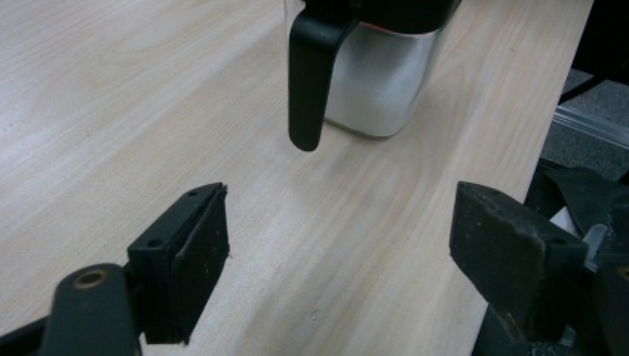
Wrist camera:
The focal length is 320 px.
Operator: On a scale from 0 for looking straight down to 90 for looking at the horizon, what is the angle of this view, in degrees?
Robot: 33 degrees
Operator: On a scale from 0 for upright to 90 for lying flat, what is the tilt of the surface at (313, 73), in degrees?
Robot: 9 degrees
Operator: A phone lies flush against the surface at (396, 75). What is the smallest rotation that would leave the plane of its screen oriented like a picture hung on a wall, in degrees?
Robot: 2 degrees
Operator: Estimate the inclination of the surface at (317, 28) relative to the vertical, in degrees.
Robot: 64 degrees
